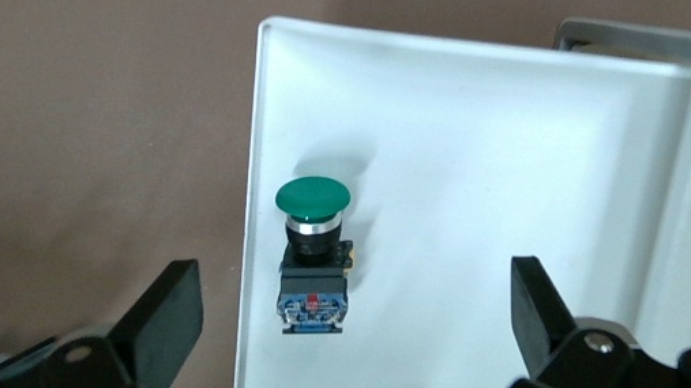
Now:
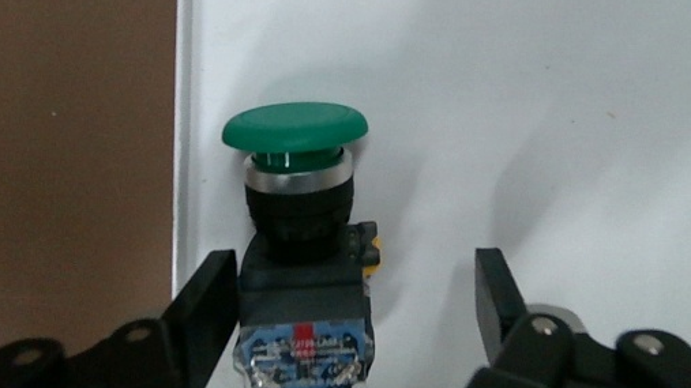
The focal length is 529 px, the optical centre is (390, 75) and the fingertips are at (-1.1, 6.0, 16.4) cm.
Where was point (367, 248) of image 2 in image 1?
[346, 258]
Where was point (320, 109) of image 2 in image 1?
[326, 189]
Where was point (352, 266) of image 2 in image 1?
[338, 268]
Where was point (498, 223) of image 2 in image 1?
[420, 244]
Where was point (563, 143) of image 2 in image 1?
[462, 201]
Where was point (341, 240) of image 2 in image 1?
[333, 253]
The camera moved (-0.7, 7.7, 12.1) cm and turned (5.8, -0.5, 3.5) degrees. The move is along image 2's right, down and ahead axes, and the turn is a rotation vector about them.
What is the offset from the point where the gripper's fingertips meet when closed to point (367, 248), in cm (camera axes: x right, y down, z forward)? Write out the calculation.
Match in image 1: (346, 258)
Lens distortion: small
Corrected for the turn = (346, 258) rotated by (-5.8, 0.5, -3.5) degrees = (362, 323)
Parallax in y = 323 − 248 = 75 px
Pixels from centre = 323 − 75 = 248 px
Depth = (focal length × move down − pixels from centre × move ahead) ÷ parallax = (529 × 7.7 − 248 × 12.1) ÷ 75 = (4073.3 − 3000.8) ÷ 75 = 1072.5 ÷ 75 = 14.3 cm
Right of the camera = (x − centre x) × depth ÷ focal length = (367 − 390) × 14.3 ÷ 529 = -0.6 cm
Down from the camera = (y − centre y) × depth ÷ focal length = (248 − 75) × 14.3 ÷ 529 = 4.7 cm
From the fingertips = (right, down, depth) − fingertips = (-0.6, 4.7, 14.3) − (-1.1, 6.0, 16.4) = (0.5, -1.3, -2.1) cm
Would closing now pinch that exact spot? maybe
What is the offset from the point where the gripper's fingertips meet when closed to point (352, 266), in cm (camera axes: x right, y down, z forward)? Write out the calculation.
Match in image 1: (338, 268)
Lens distortion: small
Corrected for the turn = (338, 268) rotated by (-5.8, 0.5, -3.5) degrees = (355, 334)
Parallax in y = 334 − 266 = 68 px
Pixels from centre = 334 − 75 = 259 px
Depth = (focal length × move down − pixels from centre × move ahead) ÷ parallax = (529 × 7.7 − 259 × 12.1) ÷ 68 = (4073.3 − 3133.9) ÷ 68 = 939.4 ÷ 68 = 13.8 cm
Right of the camera = (x − centre x) × depth ÷ focal length = (352 − 390) × 13.8 ÷ 529 = -1.0 cm
Down from the camera = (y − centre y) × depth ÷ focal length = (266 − 75) × 13.8 ÷ 529 = 5.0 cm
From the fingertips = (right, down, depth) − fingertips = (-1.0, 5.0, 13.8) − (-1.1, 6.0, 16.4) = (0.1, -1.0, -2.6) cm
Would closing now pinch that exact spot? maybe
